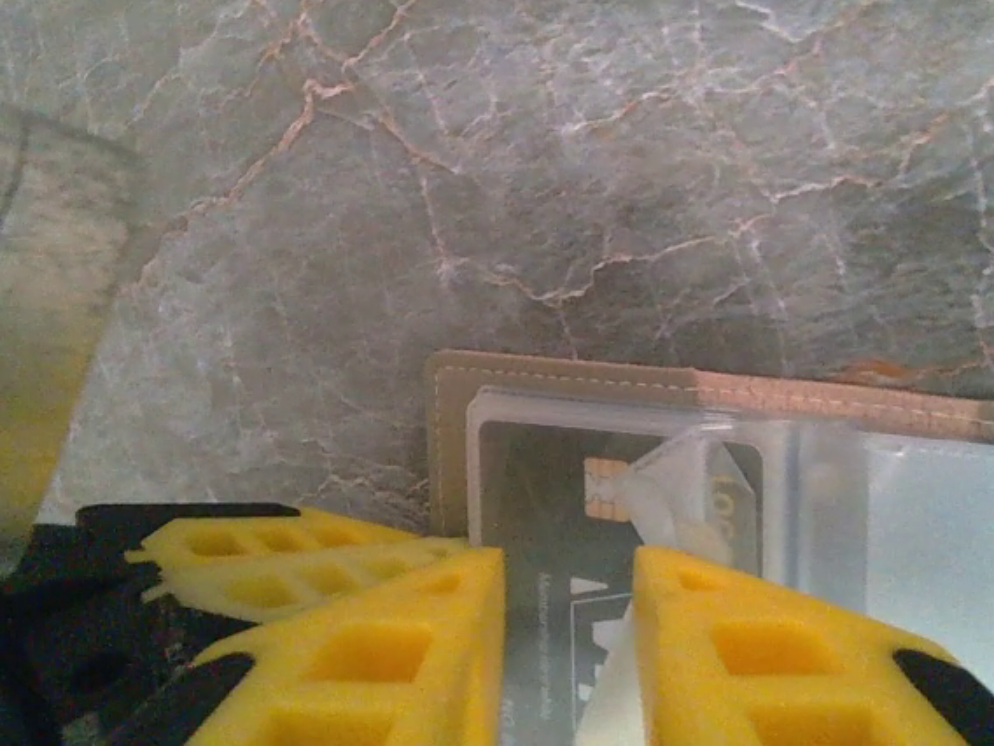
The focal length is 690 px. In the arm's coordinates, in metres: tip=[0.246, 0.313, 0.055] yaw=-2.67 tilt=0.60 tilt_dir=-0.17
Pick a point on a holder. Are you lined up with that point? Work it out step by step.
Holder: pixel (560, 382)
Where the gripper would land, going straight down: (658, 499)
Gap right in the image ~ -0.022 m
Gap up in the image ~ 0.018 m
Image right, in the arm's axes = (cos(yaw), sin(yaw)) = (cos(-2.67), sin(-2.67)) = (-0.891, -0.454)
Image up, in the arm's axes = (-sin(yaw), cos(yaw)) = (0.454, -0.891)
Move = gap right * image right + gap up * image up = -0.022 * (-0.891, -0.454) + 0.018 * (0.454, -0.891) = (0.028, -0.006) m
New position = tip + move = (0.246, 0.313) + (0.028, -0.006) = (0.274, 0.307) m
Distance to move = sqrt(0.028**2 + (-0.006)**2) = 0.029 m
Lined up (within 0.02 m)? 0.029 >= 0.02, so no
